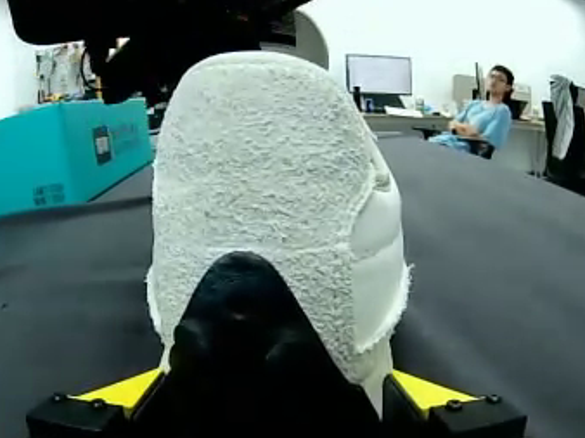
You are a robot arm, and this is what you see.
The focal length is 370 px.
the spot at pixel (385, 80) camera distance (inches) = 118.5
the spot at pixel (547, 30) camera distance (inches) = 116.8
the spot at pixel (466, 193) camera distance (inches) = 15.5
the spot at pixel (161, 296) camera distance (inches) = 3.7
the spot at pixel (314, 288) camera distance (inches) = 3.4
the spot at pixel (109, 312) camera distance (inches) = 7.3
